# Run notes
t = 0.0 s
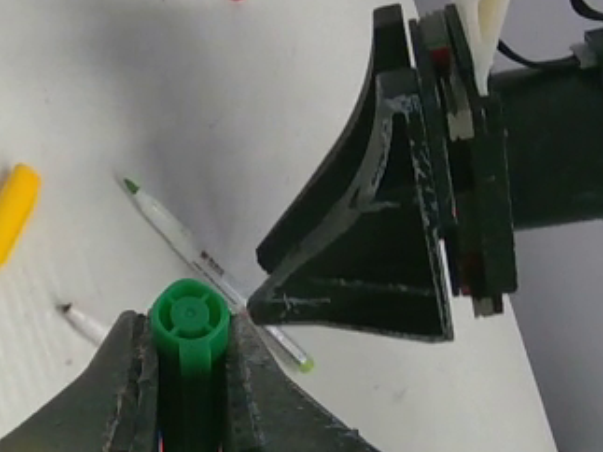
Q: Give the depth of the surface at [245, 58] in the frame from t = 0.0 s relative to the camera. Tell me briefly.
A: About 15.2 inches from the camera.
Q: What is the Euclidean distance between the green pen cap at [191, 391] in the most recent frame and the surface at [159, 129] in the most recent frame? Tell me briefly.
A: approx 8.7 inches
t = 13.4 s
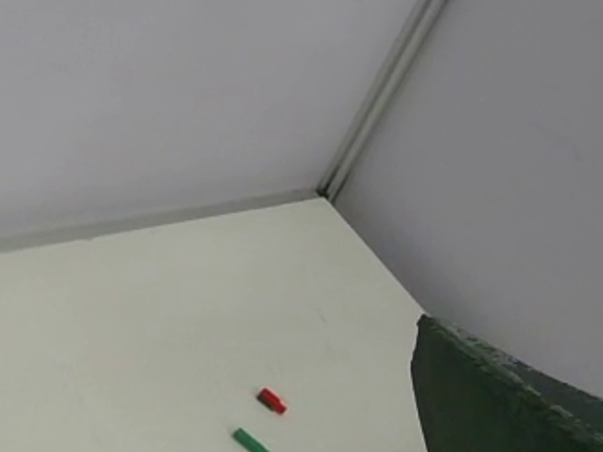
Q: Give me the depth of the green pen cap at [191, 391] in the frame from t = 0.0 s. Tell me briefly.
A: Roughly 4.6 inches from the viewpoint.
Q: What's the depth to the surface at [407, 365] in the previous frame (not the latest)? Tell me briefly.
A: Roughly 17.7 inches.
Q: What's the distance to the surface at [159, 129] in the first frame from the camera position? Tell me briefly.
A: 12.7 inches from the camera.
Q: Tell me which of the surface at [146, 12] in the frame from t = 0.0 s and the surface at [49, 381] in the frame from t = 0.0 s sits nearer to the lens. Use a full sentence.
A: The closer one is the surface at [49, 381] in the frame from t = 0.0 s.
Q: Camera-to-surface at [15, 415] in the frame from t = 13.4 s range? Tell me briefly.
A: Its depth is about 26.2 inches.
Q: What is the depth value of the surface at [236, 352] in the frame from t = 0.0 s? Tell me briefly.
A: 4.6 inches.
